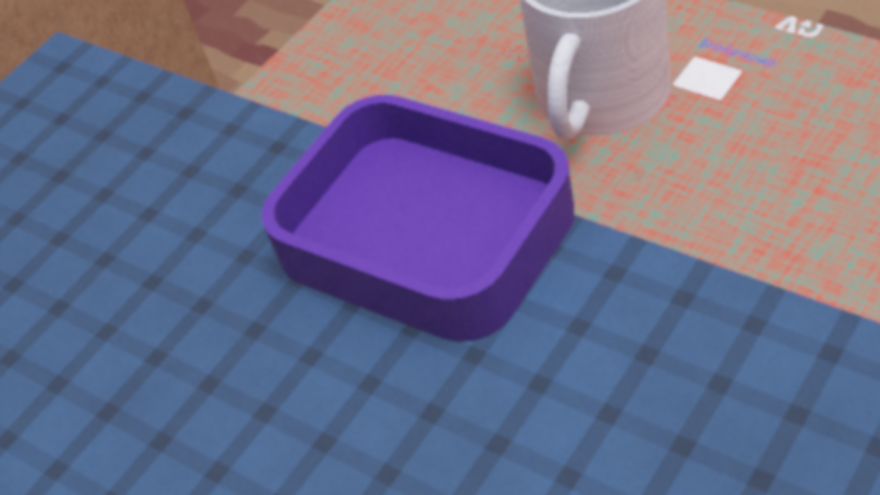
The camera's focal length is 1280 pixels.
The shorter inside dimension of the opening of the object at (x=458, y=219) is 4.0 in.
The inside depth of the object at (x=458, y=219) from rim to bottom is 1.1 in.
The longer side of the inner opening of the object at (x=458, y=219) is 5.1 in.
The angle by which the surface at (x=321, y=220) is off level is 0 deg.
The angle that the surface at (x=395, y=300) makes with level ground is 90 deg.
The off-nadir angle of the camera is 42 deg.
